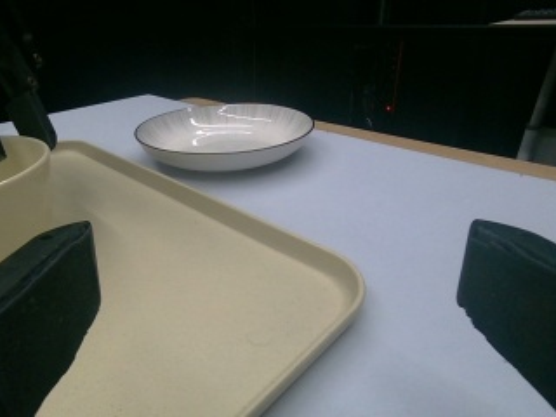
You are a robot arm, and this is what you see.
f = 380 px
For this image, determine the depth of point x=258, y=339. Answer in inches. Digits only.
6.8
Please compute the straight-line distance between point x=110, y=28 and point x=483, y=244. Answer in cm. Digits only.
96.3
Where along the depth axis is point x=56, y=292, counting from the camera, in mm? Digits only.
67
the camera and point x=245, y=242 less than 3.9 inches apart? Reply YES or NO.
NO
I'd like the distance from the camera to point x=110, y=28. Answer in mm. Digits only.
833
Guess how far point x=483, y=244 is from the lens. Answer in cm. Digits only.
8.3
